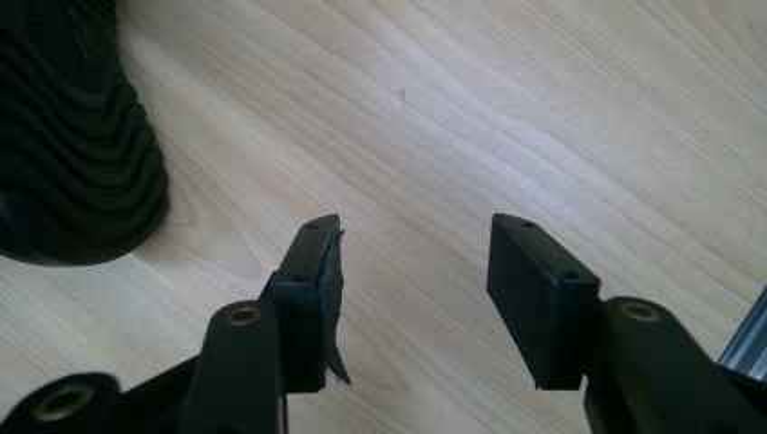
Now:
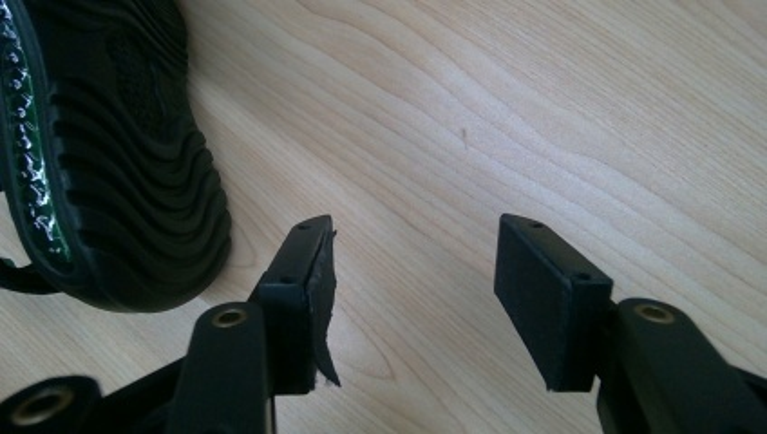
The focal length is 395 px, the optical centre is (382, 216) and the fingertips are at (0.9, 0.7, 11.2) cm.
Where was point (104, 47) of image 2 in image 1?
out of view
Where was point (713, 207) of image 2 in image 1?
[630, 168]
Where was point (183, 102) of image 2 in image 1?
[110, 52]
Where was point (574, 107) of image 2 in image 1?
[508, 70]
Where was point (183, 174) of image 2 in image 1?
[111, 126]
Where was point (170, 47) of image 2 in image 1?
out of view
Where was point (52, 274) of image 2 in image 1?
out of view
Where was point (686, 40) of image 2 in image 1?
[613, 10]
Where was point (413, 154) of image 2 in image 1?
[353, 114]
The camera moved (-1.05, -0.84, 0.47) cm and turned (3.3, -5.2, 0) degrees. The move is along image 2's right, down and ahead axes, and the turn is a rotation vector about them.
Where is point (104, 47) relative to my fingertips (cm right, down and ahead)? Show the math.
In image 1: out of view, so can't triangulate
Depth by eye ≈ 12.9 cm
Right of the camera = (x − centre x) × depth / focal length = (104 − 382) × 12.9 / 395 = -9.1 cm
Down from the camera = (y − centre y) × depth / focal length = (47 − 216) × 12.9 / 395 = -5.5 cm
From the fingertips = (right, down, depth) − fingertips = (-9.1, -5.5, 12.9) − (0.9, 0.7, 11.2) = (-10.0, -6.2, 1.7) cm
Is that point where the fingertips would close? no
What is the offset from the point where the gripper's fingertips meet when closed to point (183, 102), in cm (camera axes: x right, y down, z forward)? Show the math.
In image 1: (110, 52)
Lens distortion: small, but the parallax is too slight for a reliable depth
Depth by eye ≈ 16.8 cm
Right of the camera = (x − centre x) × depth / focal length = (183 − 382) × 16.8 / 395 = -8.5 cm
Down from the camera = (y − centre y) × depth / focal length = (102 − 216) × 16.8 / 395 = -4.8 cm
From the fingertips = (right, down, depth) − fingertips = (-8.5, -4.8, 16.8) − (0.9, 0.7, 11.2) = (-9.4, -5.5, 5.6) cm
Is that point where the fingertips would close? no
